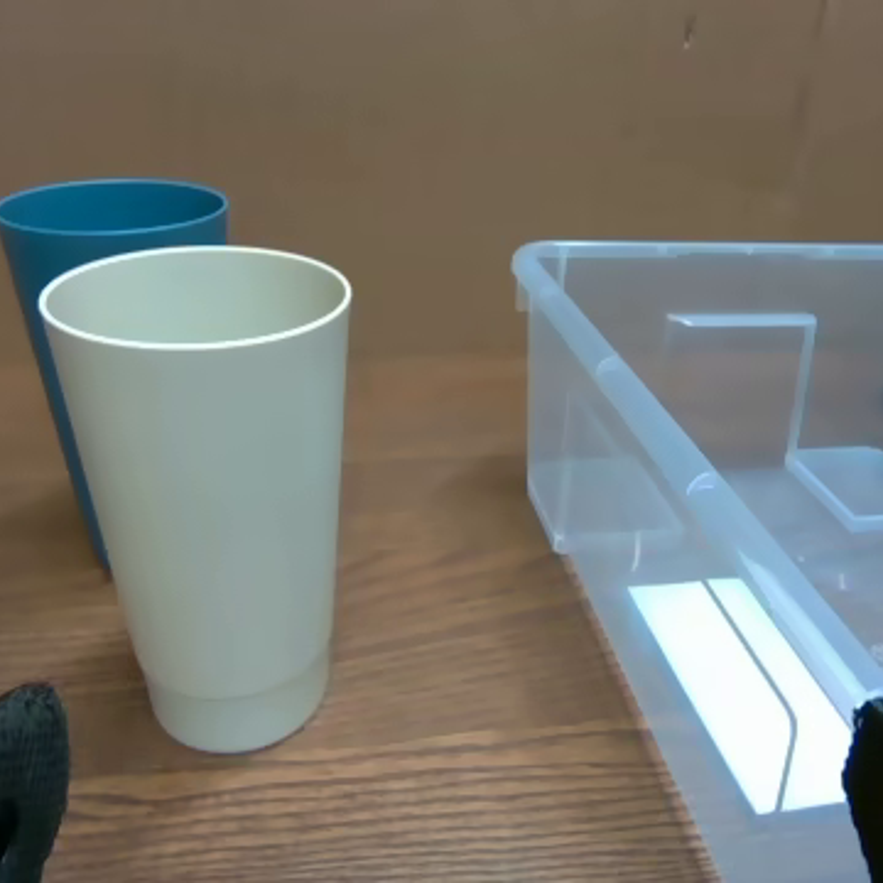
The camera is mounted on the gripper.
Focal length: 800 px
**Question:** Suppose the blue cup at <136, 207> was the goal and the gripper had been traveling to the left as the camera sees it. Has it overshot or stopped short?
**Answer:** Stopped short.

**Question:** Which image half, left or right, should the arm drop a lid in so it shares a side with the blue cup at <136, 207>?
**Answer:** Left.

